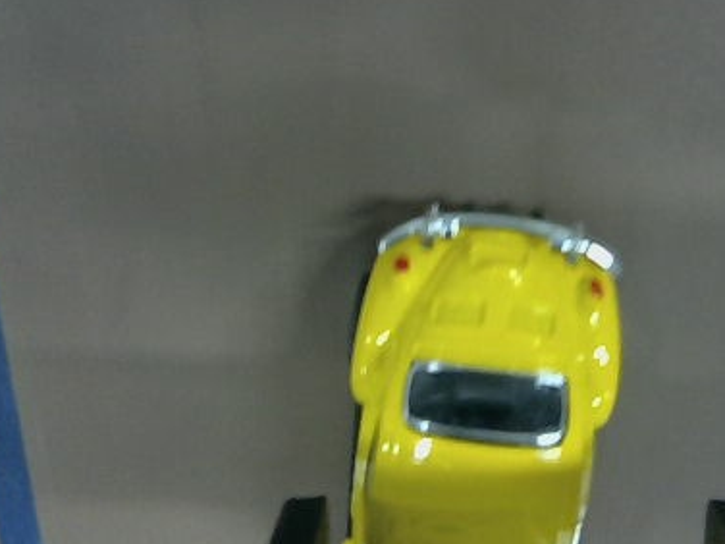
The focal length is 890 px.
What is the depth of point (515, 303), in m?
0.168
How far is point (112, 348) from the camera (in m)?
0.203
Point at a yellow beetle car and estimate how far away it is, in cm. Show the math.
Pixel: (486, 350)
Opposite edges: (357, 442), (591, 461)
Size in the image = sqrt((591 - 357)^2 + (461 - 442)^2) = 235 px
Real size ≈ 4.5 cm
Depth = focal length * real size / size in the image = 890 * 4.5 / 235 = 17.0 cm
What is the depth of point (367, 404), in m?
0.172
